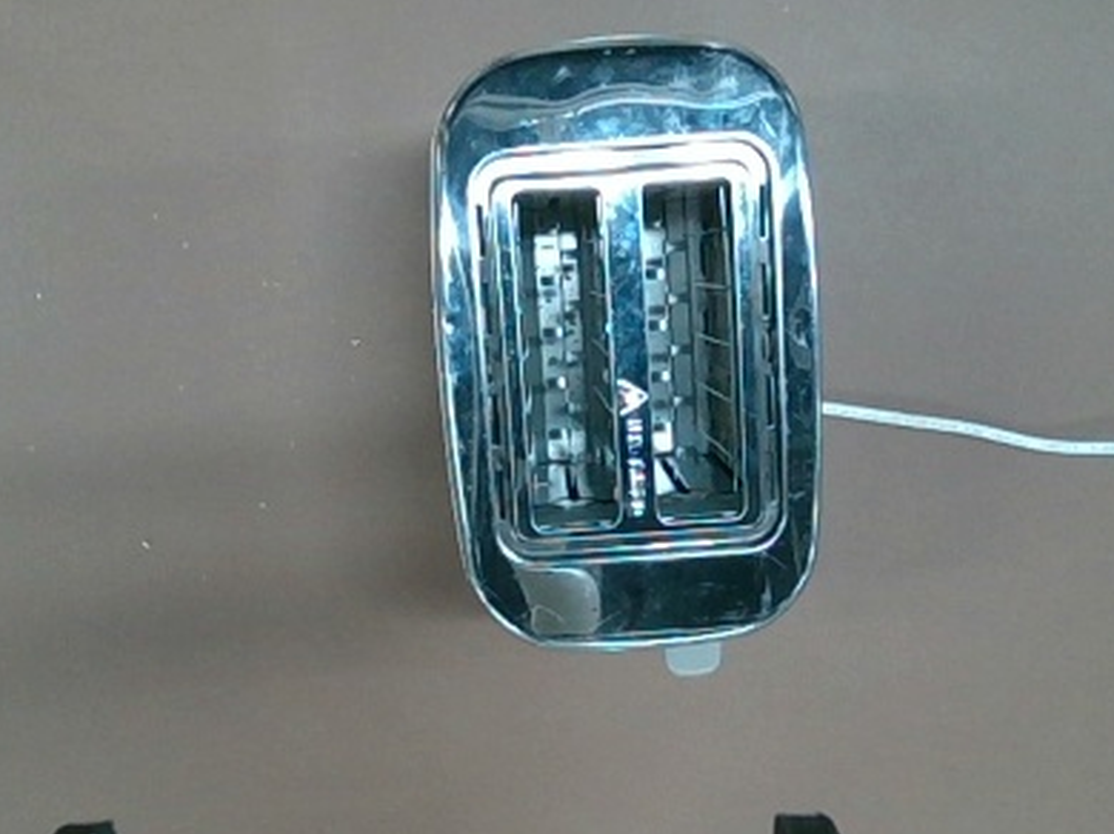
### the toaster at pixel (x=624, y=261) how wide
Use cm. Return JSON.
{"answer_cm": 15.5}

